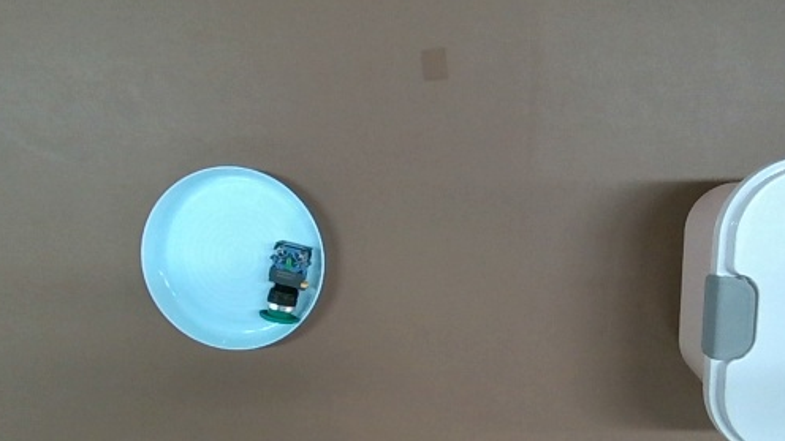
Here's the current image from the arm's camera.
The width across the light-blue dish works out to 7.2 in.
